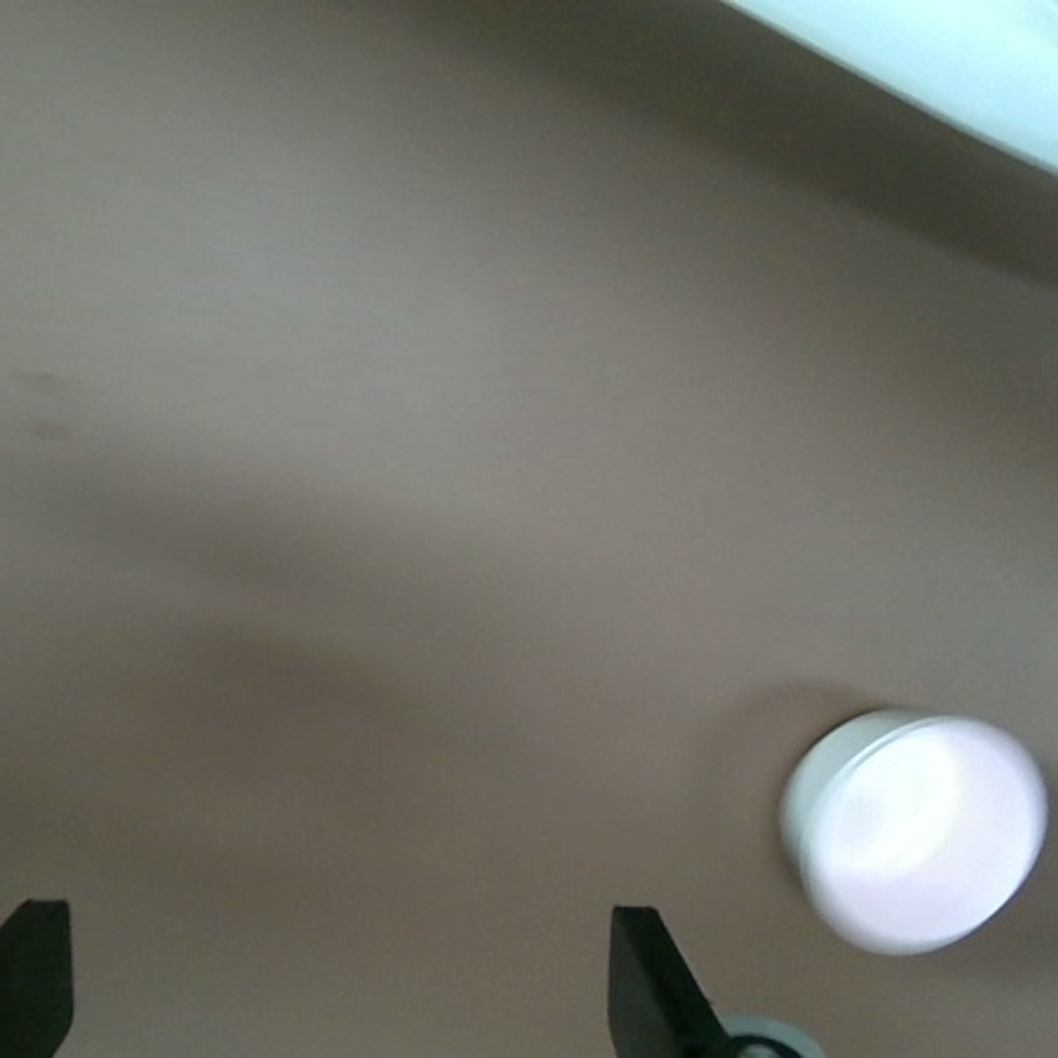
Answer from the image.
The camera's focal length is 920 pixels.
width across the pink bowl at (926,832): 14.7 cm
